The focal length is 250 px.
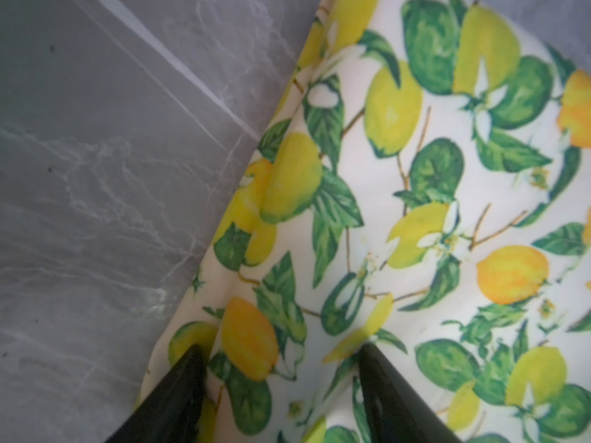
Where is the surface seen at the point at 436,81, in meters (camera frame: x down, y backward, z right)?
(-0.034, -0.066, 0.037)

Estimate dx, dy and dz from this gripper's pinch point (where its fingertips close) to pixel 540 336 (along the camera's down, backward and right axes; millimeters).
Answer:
(-8, -4, 98)

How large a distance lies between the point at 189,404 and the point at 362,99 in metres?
0.096

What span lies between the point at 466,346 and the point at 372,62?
0.320 feet

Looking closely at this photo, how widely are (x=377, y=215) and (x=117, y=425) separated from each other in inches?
4.89

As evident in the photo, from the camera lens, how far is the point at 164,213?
9.1 centimetres

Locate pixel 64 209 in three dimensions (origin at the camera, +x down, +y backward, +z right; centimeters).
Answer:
(-0.4, -8.6, -8.4)

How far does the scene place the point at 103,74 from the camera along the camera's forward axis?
0.274 ft

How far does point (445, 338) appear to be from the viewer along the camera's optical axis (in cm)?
9.4

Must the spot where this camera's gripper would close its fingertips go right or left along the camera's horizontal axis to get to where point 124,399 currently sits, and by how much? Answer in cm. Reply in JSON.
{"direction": "left", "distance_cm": 6.3}

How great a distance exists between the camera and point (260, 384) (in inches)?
2.86

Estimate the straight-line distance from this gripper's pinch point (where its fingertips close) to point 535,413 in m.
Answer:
0.104

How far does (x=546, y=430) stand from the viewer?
107mm

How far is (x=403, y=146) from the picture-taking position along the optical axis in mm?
69

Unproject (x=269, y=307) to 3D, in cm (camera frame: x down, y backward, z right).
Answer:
(2.3, -7.2, -0.8)

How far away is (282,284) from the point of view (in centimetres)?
7.1

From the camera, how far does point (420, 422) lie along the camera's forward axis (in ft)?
0.210

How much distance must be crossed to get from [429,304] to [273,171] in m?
0.069

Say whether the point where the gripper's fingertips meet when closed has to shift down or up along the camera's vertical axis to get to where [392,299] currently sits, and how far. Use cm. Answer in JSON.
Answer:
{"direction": "up", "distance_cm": 2.4}

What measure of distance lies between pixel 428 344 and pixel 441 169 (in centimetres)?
6.0

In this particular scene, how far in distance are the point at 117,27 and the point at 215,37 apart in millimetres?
33

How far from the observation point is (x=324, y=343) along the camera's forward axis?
3.00 inches

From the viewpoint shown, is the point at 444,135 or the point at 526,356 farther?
the point at 526,356
